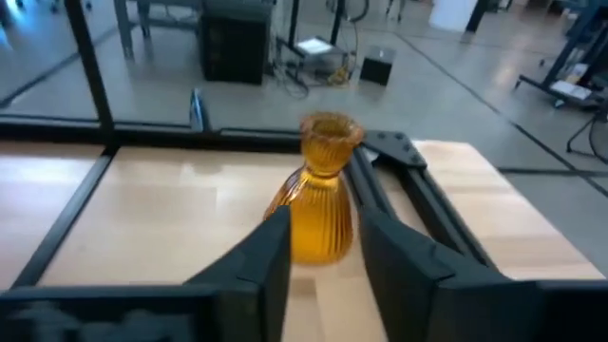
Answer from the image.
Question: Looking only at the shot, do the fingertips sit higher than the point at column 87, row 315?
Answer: yes

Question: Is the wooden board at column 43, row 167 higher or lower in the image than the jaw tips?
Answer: higher

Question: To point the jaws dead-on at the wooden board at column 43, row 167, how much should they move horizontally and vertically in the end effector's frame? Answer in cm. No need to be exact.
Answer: left by 22 cm / down by 3 cm

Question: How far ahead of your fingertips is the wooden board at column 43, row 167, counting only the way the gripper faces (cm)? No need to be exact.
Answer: 13 cm

